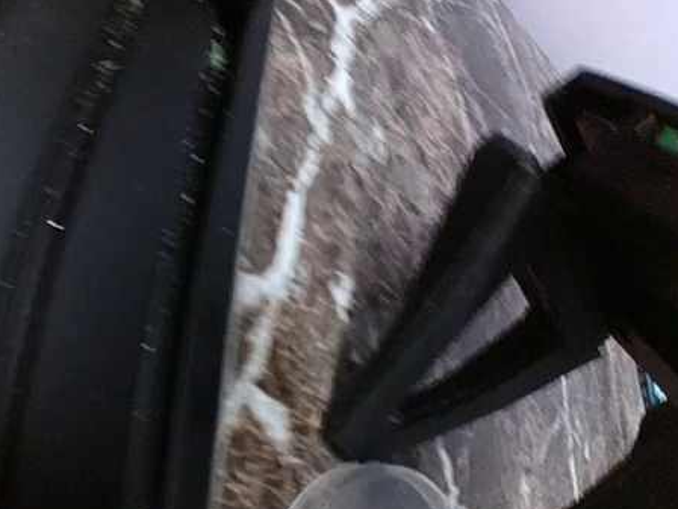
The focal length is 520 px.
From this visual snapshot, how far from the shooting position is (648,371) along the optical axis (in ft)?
0.370

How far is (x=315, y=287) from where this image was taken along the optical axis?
0.131m

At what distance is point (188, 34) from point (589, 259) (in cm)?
11.6

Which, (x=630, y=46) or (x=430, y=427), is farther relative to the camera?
(x=630, y=46)

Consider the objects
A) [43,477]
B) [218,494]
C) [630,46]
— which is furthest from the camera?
[630,46]

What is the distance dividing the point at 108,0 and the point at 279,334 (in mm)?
93

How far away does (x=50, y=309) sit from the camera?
8.1 centimetres

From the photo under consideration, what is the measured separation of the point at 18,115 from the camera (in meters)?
0.086

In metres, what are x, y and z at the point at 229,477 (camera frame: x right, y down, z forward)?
(-0.022, 0.045, 0.096)

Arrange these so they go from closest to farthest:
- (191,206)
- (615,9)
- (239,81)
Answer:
(191,206) → (239,81) → (615,9)

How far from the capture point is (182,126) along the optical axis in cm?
11.6

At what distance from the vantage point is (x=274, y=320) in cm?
11.8

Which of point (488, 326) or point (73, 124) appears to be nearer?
point (73, 124)

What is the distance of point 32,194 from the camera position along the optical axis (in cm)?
8.4

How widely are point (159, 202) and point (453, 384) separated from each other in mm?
81

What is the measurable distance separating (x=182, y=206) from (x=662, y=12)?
56.7 cm

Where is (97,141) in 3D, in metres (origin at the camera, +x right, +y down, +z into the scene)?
(-0.050, -0.024, 0.098)

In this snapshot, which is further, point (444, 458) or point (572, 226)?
point (444, 458)

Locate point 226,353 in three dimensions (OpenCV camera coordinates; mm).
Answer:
(-24, 21, 106)

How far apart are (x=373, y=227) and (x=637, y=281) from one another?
0.261ft

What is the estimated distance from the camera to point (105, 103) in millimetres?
103

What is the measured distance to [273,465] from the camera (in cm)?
10.5

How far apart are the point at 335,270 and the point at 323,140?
4.1 centimetres
